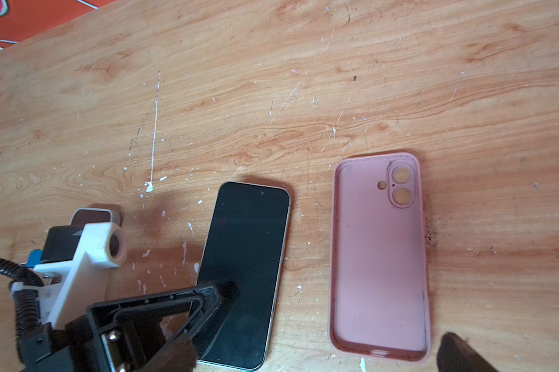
If you push the phone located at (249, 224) sideways from its right side, as seen from the camera, does it move away from the gripper or toward the gripper? -> away from the gripper
With the camera's leftward direction counted as positive, is the sideways correction the gripper needs to line up with the phone negative or positive? -> positive
